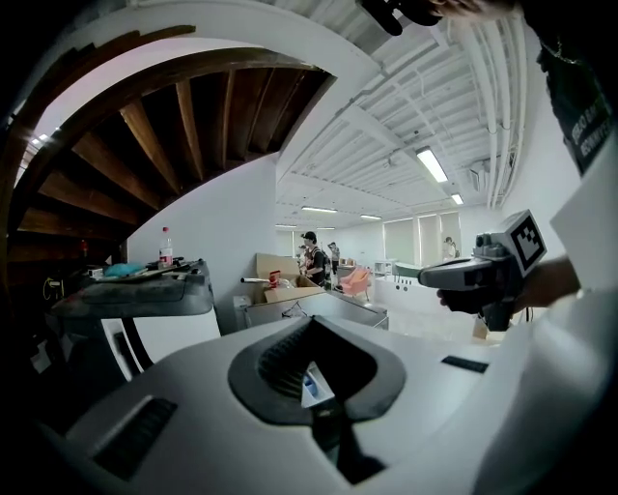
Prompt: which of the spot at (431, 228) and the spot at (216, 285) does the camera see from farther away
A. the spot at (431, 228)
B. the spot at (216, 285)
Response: A.

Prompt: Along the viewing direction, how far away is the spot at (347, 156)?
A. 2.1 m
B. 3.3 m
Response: A.

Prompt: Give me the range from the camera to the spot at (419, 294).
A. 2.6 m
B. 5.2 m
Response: A.

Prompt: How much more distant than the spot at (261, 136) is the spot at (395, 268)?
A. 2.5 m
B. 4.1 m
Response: B.

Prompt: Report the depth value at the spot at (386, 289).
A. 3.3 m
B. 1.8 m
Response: A.

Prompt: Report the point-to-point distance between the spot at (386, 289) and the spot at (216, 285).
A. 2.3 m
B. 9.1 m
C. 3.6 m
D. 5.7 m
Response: C.

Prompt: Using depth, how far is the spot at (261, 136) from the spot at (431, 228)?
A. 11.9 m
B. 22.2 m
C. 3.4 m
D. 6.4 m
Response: D.

